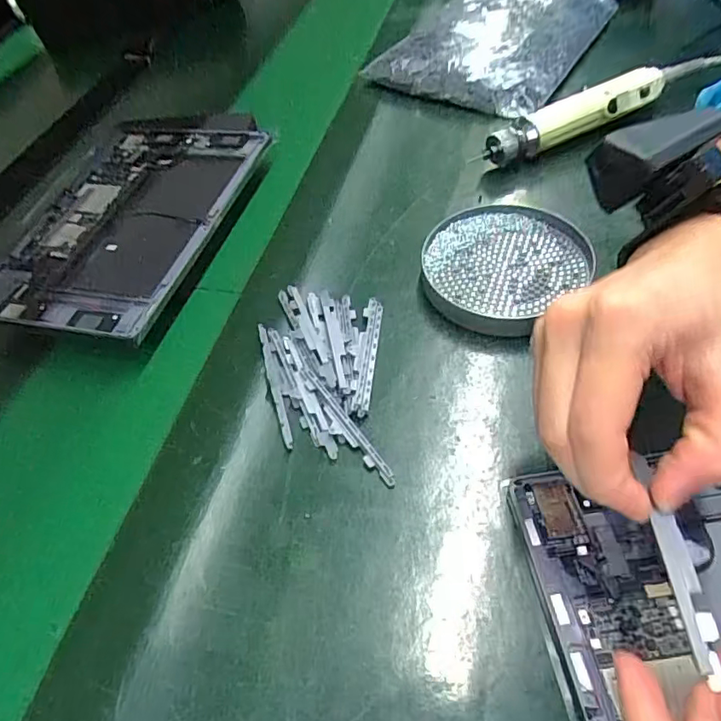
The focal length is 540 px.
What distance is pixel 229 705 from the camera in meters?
0.243

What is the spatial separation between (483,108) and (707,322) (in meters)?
0.378

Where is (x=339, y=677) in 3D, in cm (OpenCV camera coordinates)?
(-1.0, 14.4, 24.7)

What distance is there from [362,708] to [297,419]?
154 mm

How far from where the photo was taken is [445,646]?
0.252m

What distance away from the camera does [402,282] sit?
39.7 cm

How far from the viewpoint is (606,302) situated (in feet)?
0.659

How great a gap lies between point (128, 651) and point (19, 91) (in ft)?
2.621

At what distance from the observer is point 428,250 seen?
39.3cm

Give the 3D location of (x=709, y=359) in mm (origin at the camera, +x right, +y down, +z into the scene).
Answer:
(130, -1, 204)

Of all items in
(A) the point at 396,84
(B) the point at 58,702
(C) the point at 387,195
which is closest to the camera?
(B) the point at 58,702

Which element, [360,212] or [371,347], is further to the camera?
[360,212]

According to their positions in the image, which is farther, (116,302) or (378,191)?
(378,191)

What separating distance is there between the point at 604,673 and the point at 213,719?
172 mm

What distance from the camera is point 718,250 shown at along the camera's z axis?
0.234m

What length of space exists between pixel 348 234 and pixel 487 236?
0.354 feet

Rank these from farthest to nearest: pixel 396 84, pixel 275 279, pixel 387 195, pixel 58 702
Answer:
pixel 396 84 → pixel 387 195 → pixel 275 279 → pixel 58 702

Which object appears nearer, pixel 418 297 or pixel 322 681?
pixel 322 681

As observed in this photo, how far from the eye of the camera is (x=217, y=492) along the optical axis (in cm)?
30.4

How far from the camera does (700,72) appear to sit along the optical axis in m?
0.500

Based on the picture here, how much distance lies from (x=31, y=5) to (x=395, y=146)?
28.63 inches

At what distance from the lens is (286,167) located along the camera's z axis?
48.0cm

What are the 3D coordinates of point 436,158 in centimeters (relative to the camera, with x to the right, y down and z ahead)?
(6.9, -18.4, 49.0)
